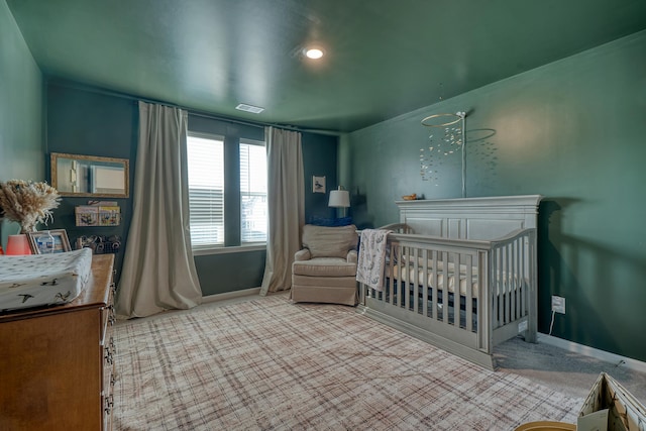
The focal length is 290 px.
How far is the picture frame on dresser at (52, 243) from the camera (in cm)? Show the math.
Edges: (29, 243), (68, 240)
Real span ≈ 22.1 cm
Span in the image = √((68 − 29)² + (243 − 240)²) = 39 px
Depth = focal length × real span ÷ span in the image = 290 × 22.1 ÷ 39 = 164.3 cm
